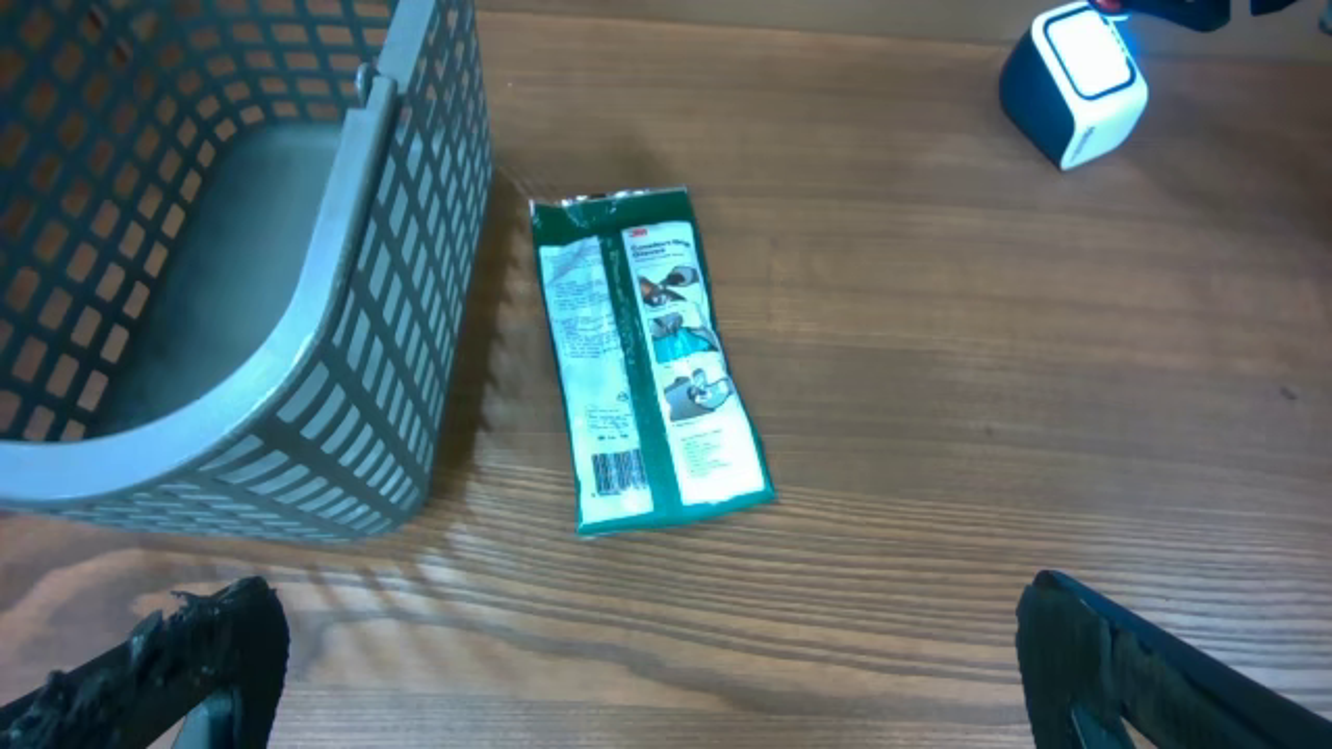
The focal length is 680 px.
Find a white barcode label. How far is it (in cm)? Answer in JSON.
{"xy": [617, 467], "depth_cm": 47.2}
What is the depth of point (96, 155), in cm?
46.1
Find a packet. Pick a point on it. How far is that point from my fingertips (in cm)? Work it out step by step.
Where the fingertips would meet: pixel (660, 614), depth ≈ 9.5 cm
Packet: pixel (662, 440), depth ≈ 48.3 cm
Forward = object depth − fingertip depth = 48.3 − 9.5 = 38.8 cm
Right of the fingertips ≈ -0.2 cm
Down from the fingertips ≈ 1.2 cm
Distance = √(forward² + right² + down²) = √(38.8² + (-0.2)² + 1.2²) = 38.8 cm
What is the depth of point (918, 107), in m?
0.664
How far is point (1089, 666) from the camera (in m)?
0.076
